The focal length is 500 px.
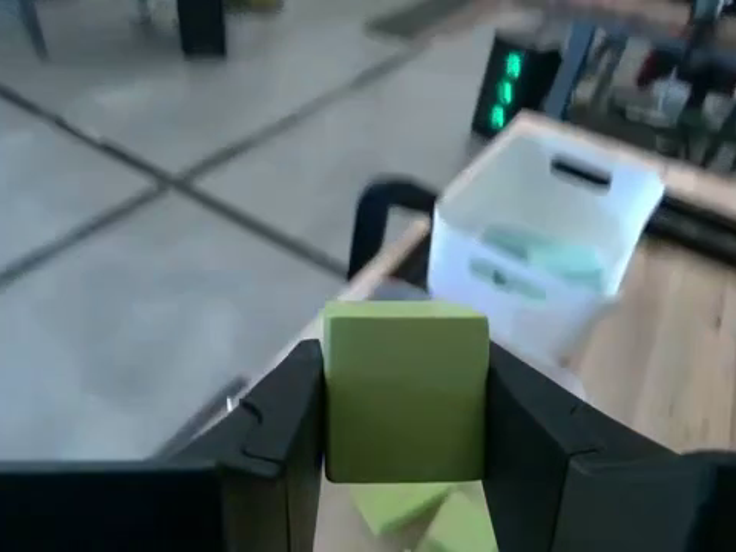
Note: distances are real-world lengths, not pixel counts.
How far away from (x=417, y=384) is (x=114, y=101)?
2.76m

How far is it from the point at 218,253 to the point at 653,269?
1411mm

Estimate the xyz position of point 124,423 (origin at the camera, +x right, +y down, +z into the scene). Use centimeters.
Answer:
(-58.9, 35.8, 117.5)

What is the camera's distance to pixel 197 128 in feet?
7.47

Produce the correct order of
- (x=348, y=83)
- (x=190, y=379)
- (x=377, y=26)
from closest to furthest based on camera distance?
(x=190, y=379)
(x=348, y=83)
(x=377, y=26)

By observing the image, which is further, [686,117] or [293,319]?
[686,117]

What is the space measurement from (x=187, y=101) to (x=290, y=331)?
5.297 ft

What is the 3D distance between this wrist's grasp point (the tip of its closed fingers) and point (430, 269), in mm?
276

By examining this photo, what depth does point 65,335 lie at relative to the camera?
52.96 inches

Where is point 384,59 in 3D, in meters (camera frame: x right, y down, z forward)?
(0.097, -1.353, 3.108)

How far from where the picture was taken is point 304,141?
89.14 inches

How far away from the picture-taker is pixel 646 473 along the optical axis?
5.2cm

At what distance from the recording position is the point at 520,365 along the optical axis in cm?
9.3

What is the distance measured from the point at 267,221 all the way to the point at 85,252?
61.0 centimetres

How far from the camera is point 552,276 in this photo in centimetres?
32.1

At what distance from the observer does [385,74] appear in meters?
2.93

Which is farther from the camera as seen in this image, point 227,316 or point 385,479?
point 227,316

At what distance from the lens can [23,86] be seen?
7.900ft

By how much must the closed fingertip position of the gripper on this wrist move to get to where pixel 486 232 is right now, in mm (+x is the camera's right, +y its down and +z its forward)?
(101, -60, 349)

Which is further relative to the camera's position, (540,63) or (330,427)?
(540,63)

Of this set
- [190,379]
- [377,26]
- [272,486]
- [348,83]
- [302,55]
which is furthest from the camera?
[377,26]

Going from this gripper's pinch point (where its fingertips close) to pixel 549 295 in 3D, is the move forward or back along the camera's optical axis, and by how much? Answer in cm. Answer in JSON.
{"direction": "forward", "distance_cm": 21.9}

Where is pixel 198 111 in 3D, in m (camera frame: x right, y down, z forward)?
(-0.832, -0.807, 2.409)

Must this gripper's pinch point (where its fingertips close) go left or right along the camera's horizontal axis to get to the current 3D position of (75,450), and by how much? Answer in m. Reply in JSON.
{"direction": "left", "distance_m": 0.682}

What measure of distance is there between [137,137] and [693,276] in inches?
88.26

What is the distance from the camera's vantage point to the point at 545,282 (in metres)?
0.33

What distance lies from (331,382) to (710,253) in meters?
0.53
